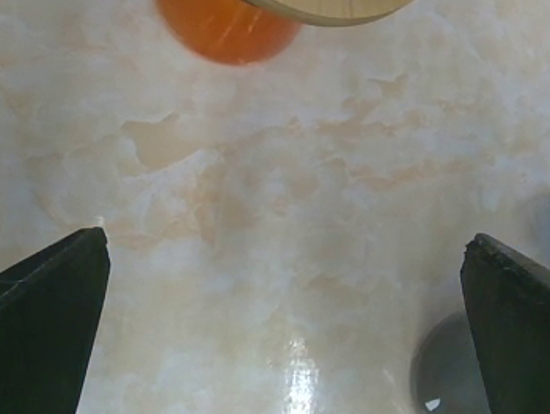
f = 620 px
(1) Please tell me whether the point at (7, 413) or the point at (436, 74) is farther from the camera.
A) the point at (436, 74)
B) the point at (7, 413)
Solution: A
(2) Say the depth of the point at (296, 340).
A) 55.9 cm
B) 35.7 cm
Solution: B
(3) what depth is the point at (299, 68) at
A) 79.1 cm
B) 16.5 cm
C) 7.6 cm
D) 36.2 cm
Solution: D
